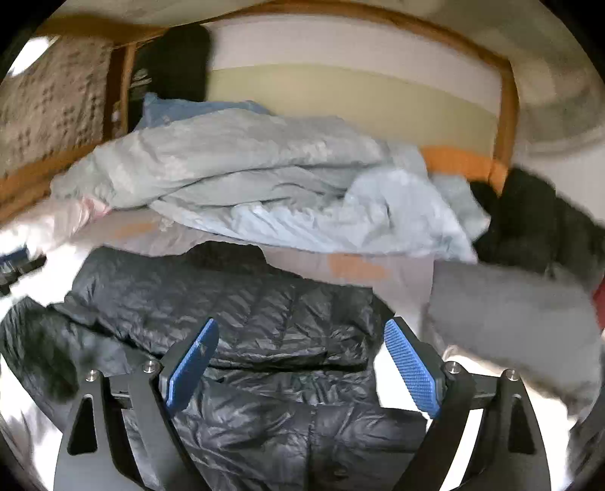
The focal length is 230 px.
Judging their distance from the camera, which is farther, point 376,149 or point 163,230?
point 376,149

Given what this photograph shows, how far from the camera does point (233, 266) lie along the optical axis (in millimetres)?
390

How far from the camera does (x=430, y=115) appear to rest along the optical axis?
0.809 metres

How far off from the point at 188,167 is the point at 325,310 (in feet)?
1.824

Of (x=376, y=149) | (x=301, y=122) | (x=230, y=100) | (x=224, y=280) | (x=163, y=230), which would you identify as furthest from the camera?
(x=230, y=100)

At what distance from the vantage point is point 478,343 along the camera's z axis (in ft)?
0.598

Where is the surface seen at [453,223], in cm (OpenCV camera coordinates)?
(36.8, -7.8, 47.9)

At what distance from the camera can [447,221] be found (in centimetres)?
48.5

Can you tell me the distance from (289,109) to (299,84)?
0.429 feet

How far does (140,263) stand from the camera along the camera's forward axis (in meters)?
0.345

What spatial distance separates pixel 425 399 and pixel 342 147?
0.689 metres

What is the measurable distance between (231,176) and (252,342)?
491 mm

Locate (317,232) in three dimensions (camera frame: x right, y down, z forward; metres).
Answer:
(0.033, -0.049, 0.499)

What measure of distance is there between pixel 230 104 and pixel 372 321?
1005 mm

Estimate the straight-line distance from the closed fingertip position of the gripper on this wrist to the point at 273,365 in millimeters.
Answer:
134

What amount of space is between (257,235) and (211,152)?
308 millimetres

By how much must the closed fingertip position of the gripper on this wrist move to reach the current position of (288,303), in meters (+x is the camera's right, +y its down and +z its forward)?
(-0.019, 0.028, 0.175)

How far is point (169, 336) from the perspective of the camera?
0.825 ft

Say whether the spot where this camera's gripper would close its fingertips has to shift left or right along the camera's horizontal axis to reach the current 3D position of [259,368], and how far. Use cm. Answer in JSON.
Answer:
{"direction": "left", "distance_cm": 4.7}

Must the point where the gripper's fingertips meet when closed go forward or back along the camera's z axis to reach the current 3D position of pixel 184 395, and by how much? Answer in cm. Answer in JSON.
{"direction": "back", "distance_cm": 6.4}

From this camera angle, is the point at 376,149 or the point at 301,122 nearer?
the point at 376,149

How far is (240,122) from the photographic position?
673 mm

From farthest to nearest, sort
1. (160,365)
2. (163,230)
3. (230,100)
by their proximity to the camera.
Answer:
(230,100), (163,230), (160,365)

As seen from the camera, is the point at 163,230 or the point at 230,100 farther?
the point at 230,100

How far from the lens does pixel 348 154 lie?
64.4cm

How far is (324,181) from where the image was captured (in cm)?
67.2

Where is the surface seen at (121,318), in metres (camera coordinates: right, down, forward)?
(-0.259, 0.092, 0.250)
